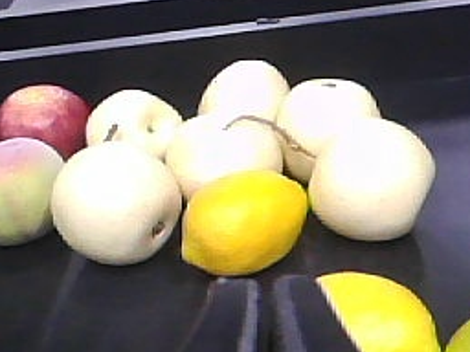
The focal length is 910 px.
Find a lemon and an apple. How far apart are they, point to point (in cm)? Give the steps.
Lemon: pixel (245, 217), depth: about 57.1 cm
Apple: pixel (112, 195), depth: about 59.2 cm
Gap in the image plane: about 8.7 cm
Depth gap = 59.2 - 57.1 = 2.1 cm
Total distance = sqrt(gap in the image plane^2 + depth gap^2) = sqrt(8.7^2 + 2.1^2) = 8.9 cm
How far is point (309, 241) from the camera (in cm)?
62.0
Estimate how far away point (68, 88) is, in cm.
83.4
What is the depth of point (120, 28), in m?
0.923
